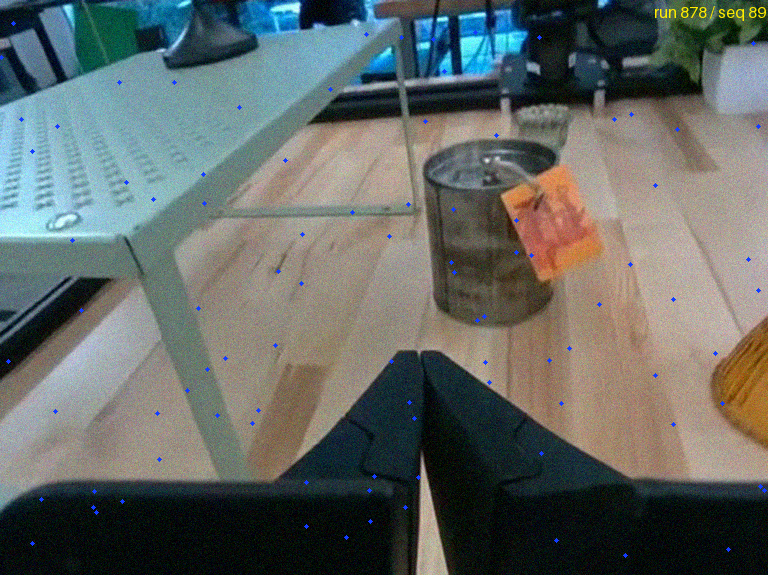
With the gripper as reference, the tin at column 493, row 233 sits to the right.
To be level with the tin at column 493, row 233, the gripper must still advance 17.8 cm.
